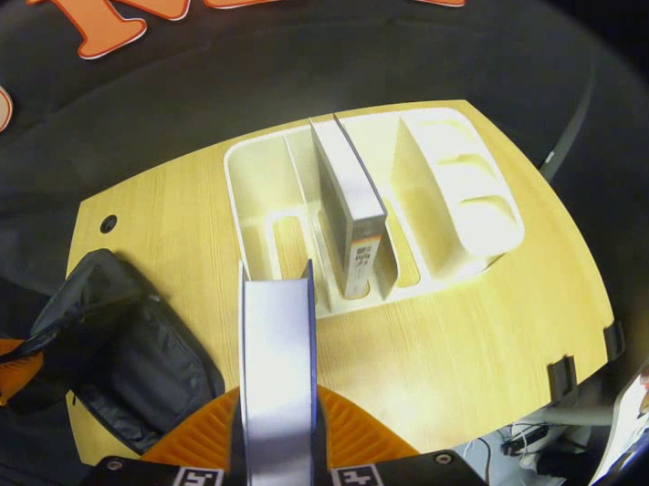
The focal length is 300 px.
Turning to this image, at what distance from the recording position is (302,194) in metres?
0.48

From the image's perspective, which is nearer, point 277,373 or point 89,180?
point 277,373

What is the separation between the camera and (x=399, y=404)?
0.35 m

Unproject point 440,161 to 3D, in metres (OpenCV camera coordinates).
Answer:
(0.154, -0.121, 0.347)

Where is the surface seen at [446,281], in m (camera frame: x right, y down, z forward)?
(0.191, 0.061, 0.421)

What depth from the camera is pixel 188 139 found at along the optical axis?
1.881 ft

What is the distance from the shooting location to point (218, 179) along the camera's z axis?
0.59 metres

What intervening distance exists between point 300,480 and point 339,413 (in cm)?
4.1

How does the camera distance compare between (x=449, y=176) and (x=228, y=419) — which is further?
(x=449, y=176)

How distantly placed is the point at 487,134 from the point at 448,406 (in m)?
0.65

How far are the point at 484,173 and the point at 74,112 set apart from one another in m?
0.69

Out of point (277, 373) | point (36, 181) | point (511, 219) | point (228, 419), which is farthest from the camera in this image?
point (36, 181)

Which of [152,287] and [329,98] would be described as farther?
[329,98]

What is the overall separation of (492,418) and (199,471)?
0.46m

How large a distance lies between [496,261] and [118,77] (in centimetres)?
72.5

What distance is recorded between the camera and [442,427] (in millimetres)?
322

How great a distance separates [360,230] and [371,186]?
1.83 inches

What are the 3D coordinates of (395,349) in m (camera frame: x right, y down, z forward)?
(0.108, 0.169, 0.388)

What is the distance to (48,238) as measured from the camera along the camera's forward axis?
1.879ft

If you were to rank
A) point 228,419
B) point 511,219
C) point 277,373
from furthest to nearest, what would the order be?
point 511,219 > point 277,373 > point 228,419

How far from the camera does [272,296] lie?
0.443 ft

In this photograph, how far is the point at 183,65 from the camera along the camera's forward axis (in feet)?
1.19

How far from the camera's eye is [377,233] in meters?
0.27
